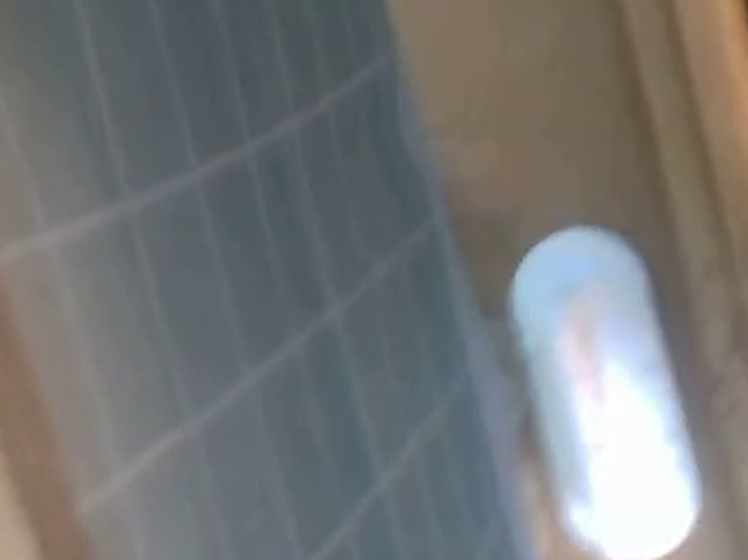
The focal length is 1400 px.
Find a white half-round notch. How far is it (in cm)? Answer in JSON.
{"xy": [612, 419], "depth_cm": 16.1}
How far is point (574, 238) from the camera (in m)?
0.16
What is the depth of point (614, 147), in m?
0.15
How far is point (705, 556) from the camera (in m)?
0.17
